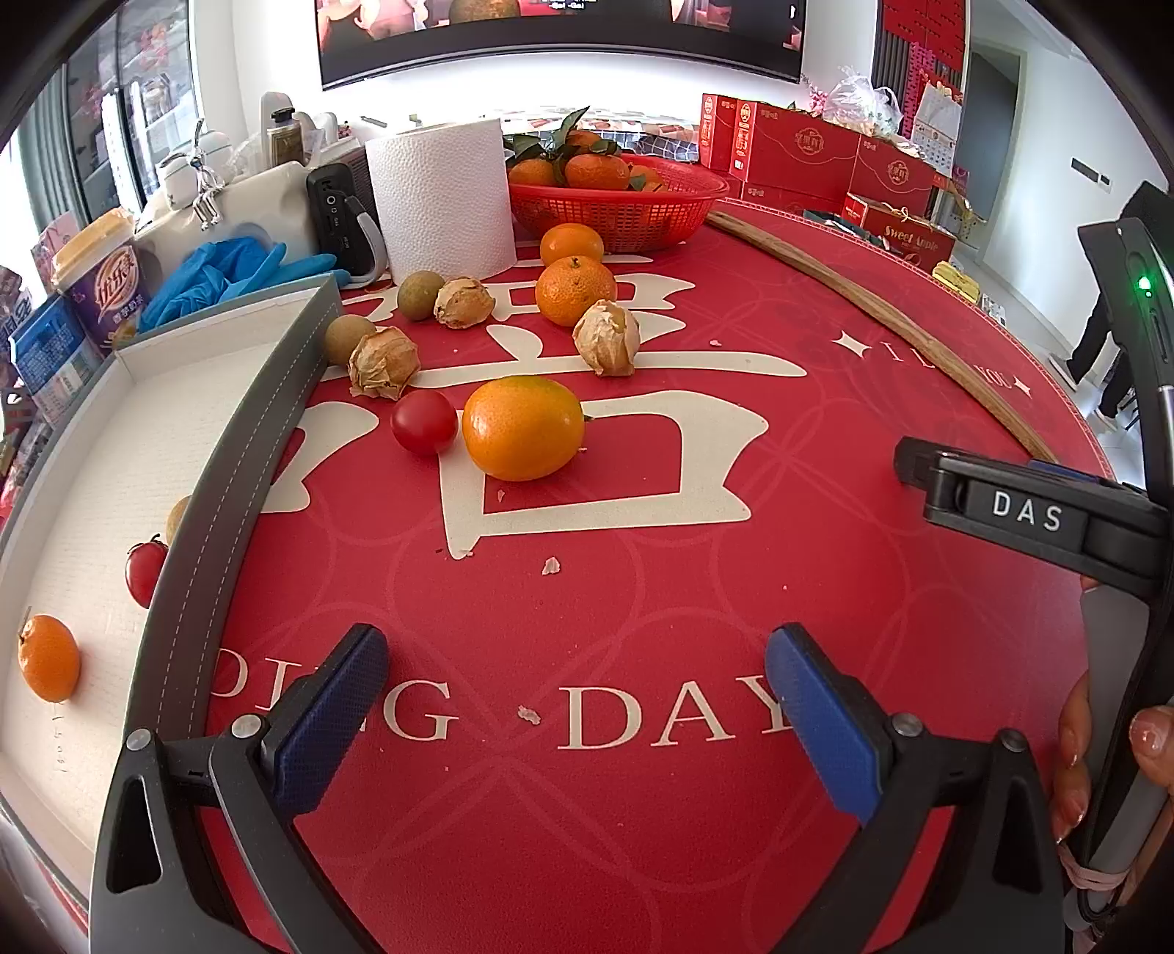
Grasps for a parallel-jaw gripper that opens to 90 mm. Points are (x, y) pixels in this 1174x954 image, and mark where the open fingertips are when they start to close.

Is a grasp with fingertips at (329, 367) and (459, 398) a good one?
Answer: No

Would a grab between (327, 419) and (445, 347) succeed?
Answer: Yes

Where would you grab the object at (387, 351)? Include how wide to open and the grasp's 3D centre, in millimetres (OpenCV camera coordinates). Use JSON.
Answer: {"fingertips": [[325, 388], [459, 369]], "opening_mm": 63, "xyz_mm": [-79, -51, 174]}

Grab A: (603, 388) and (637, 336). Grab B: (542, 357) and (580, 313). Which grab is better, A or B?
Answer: A

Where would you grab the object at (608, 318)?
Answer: [[553, 343], [661, 366]]

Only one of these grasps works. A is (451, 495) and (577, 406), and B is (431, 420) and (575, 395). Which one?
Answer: A

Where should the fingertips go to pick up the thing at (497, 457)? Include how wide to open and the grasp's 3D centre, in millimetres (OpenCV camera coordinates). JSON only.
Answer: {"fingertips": [[447, 476], [606, 441]], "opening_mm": 53, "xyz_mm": [-16, -14, 143]}

